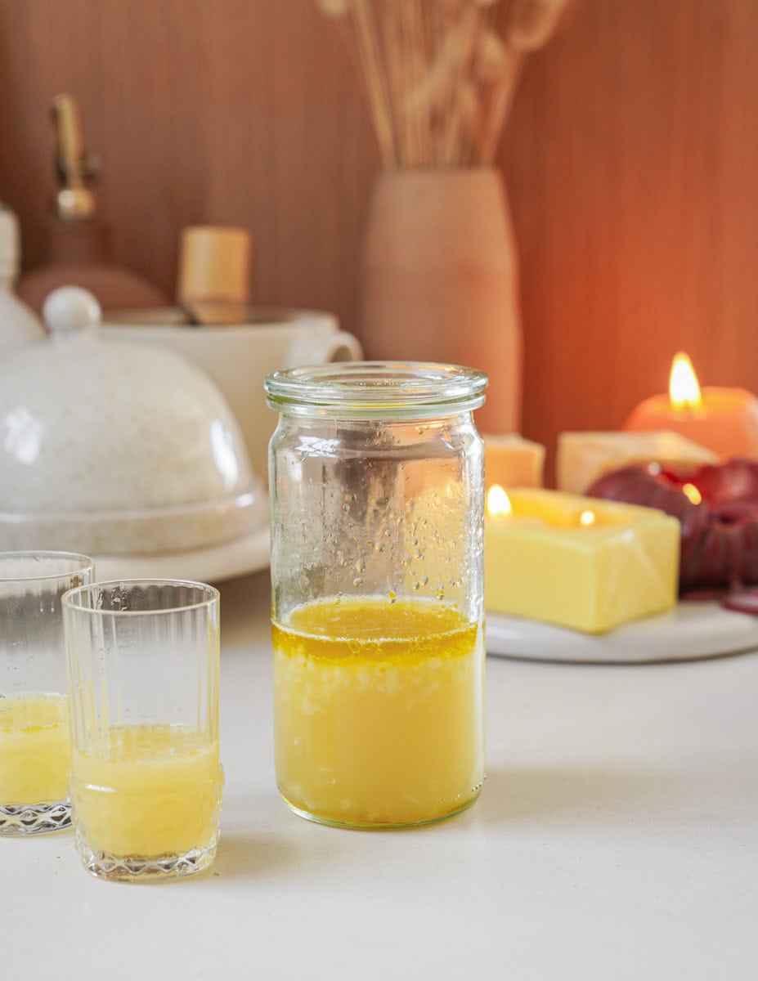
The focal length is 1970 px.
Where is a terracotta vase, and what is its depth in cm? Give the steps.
Pixel: (445, 280)
Opposite edges: (414, 171), (492, 432)
Span in pixels = sqrt((492 - 414)**2 + (432 - 171)**2) = 272 px
Physical span ~ 13.1 cm
Distance from the camera = focal length * physical span / span in pixels = 1970 * 13.1 / 272 = 94.9 cm
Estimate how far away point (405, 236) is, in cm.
94.5
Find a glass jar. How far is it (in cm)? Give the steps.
Pixel: (379, 589)
Opposite edges: (375, 362), (379, 825)
Span in pixels = sqrt((379 - 375)**2 + (825 - 362)**2) = 463 px
Physical span ~ 13.7 cm
Distance from the camera = focal length * physical span / span in pixels = 1970 * 13.7 / 463 = 58.3 cm
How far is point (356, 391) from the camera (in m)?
0.563
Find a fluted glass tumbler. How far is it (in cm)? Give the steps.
Pixel: (142, 727)
Opposite edges: (140, 580), (148, 880)
Span in pixels = sqrt((148 - 140)**2 + (880 - 580)**2) = 300 px
Physical span ~ 8.3 cm
Distance from the camera = focal length * physical span / span in pixels = 1970 * 8.3 / 300 = 54.5 cm
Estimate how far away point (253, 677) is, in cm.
69.5
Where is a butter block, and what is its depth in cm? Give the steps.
Pixel: (580, 559)
Opposite edges: (484, 553), (676, 567)
Span in pixels = sqrt((676 - 484)**2 + (567 - 553)**2) = 193 px
Physical span ~ 7.1 cm
Distance from the camera = focal length * physical span / span in pixels = 1970 * 7.1 / 193 = 72.5 cm
